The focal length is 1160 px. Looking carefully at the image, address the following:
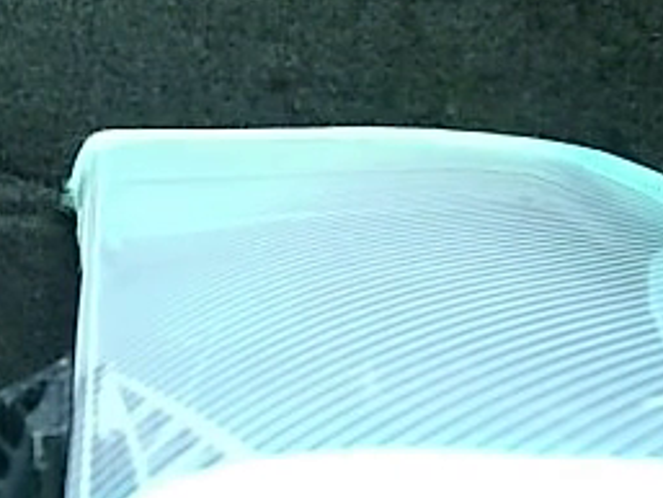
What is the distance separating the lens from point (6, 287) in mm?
256

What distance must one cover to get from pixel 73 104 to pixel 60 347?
0.055 m

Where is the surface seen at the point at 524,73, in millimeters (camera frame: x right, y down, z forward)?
(44, -40, 276)

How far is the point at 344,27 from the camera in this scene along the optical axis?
269 mm

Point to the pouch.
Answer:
(395, 313)

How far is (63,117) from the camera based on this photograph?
0.259 meters

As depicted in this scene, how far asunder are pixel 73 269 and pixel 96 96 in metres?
0.040

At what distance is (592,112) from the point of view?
27.8 cm

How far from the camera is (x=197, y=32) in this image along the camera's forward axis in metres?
0.264

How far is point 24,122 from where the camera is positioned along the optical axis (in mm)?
258

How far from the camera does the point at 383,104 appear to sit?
0.271 meters

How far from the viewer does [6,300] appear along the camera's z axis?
25.6 centimetres

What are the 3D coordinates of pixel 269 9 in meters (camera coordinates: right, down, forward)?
(-0.014, -0.055, 0.267)
